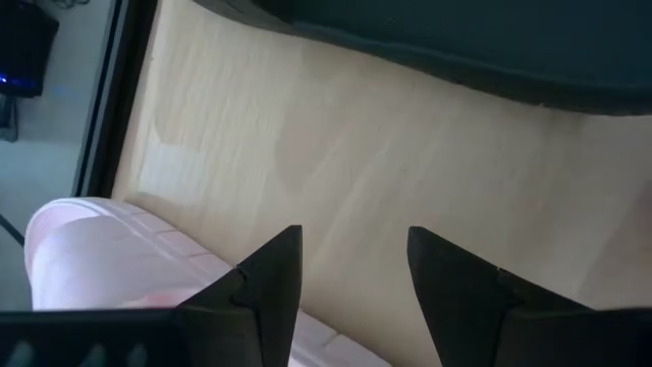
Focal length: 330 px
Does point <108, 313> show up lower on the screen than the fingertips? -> yes
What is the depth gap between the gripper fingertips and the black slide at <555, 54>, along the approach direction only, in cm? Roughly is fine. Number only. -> 3
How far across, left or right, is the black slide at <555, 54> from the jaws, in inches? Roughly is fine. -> right 3
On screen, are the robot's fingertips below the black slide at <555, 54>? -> yes
